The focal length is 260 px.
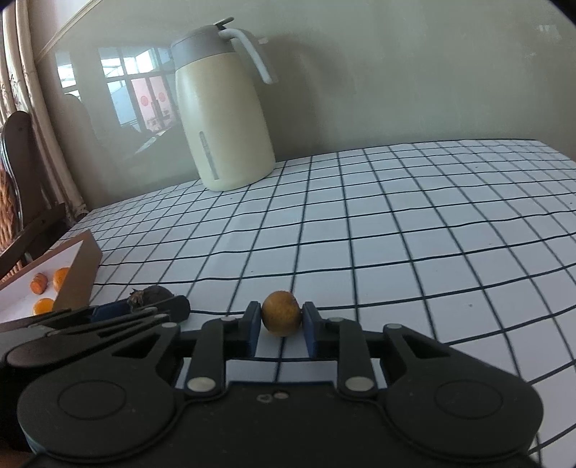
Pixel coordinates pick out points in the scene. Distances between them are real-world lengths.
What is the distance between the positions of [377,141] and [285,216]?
0.953 feet

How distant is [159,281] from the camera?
0.253m

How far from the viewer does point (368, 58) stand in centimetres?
37.6

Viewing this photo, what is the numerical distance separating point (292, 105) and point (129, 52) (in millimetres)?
400

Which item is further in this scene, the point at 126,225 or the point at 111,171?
the point at 111,171

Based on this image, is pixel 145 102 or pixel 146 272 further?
pixel 145 102

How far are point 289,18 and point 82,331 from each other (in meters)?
0.529

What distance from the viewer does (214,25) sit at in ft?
0.959

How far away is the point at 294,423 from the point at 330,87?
19.72 inches

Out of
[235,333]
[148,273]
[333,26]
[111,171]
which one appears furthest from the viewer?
[111,171]

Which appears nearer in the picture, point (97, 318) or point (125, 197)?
point (97, 318)

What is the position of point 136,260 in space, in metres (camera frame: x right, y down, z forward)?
(-0.185, 0.020, 0.304)

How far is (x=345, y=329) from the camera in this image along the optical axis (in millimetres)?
88

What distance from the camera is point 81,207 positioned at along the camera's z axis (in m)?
0.630

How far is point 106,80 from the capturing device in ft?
1.453

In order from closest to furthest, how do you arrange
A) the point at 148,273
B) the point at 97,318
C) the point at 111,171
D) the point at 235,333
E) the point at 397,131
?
1. the point at 235,333
2. the point at 97,318
3. the point at 148,273
4. the point at 397,131
5. the point at 111,171

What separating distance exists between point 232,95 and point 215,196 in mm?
161

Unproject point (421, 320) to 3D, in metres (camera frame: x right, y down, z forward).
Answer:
(0.087, 0.048, 0.146)

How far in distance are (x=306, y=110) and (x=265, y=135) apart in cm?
11.2

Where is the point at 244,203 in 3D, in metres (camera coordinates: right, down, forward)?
(-0.051, -0.056, 0.361)

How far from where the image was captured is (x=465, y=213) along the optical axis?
22.0cm

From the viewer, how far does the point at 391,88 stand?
0.399m

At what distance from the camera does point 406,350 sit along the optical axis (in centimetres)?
6.8
